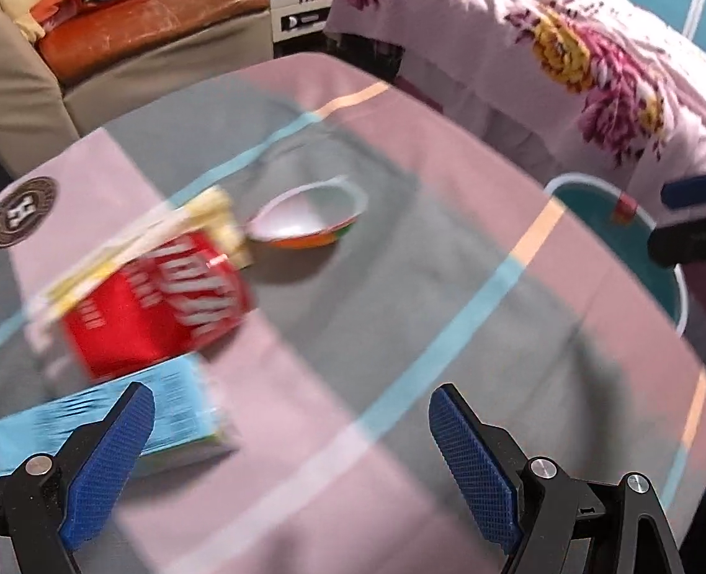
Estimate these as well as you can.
Ranking the point at (x=321, y=120) and the point at (x=135, y=556) by depth, the farther comes out as the point at (x=321, y=120).
Of the point at (x=536, y=219) and the point at (x=366, y=321), the camera is closer to the point at (x=366, y=321).
The estimated distance from the point at (x=366, y=321) to the point at (x=536, y=219) is 6.6 in.
The image puts the point at (x=73, y=102) at a depth of 26.5 in.
In this photo, of the point at (x=497, y=269) and the point at (x=154, y=123), the one closer to the camera is the point at (x=497, y=269).
